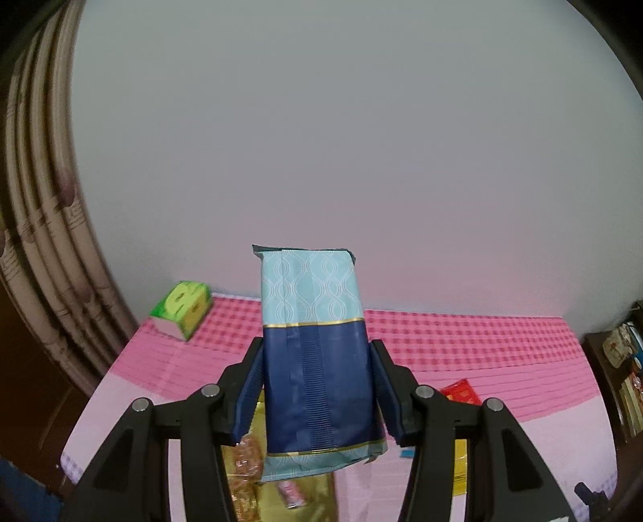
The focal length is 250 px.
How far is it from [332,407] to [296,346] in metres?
0.033

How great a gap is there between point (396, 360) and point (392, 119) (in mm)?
428

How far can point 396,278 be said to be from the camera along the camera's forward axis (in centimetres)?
49.8

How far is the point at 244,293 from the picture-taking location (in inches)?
23.41

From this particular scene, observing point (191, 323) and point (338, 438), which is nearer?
point (338, 438)

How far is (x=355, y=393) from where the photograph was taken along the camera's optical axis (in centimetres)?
10.0

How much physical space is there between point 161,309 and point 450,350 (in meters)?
0.621

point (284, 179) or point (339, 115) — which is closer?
point (339, 115)

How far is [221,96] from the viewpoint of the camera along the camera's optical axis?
13.39 inches

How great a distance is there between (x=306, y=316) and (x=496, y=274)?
521 millimetres

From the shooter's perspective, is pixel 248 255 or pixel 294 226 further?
pixel 248 255

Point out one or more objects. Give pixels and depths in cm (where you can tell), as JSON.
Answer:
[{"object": "tin", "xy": [291, 494]}, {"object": "packet", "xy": [315, 362], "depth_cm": 10.8}]

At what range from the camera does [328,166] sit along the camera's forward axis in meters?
0.396

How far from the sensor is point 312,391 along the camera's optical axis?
0.100m

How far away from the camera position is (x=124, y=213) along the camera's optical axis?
0.523 meters

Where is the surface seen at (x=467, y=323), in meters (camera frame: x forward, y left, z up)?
(0.494, -0.350, -0.107)

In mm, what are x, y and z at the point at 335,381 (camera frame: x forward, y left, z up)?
(103, -8, -46)

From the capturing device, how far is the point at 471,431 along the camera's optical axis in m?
0.061
